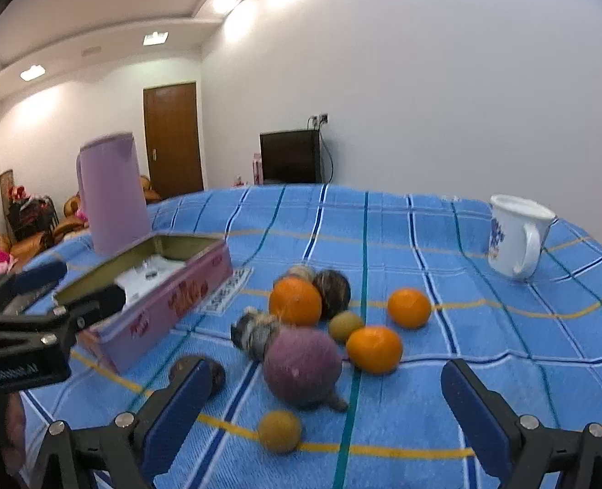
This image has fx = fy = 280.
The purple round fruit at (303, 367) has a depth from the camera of 15 cm.
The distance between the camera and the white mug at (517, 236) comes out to 27 cm.
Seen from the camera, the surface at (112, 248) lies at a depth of 46 cm.
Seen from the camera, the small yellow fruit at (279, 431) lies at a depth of 13 cm.
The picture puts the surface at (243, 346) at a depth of 19 cm.
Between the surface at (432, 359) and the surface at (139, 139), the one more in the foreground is the surface at (432, 359).
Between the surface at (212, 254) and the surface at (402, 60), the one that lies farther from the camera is the surface at (402, 60).
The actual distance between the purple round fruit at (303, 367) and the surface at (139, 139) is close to 456 cm.
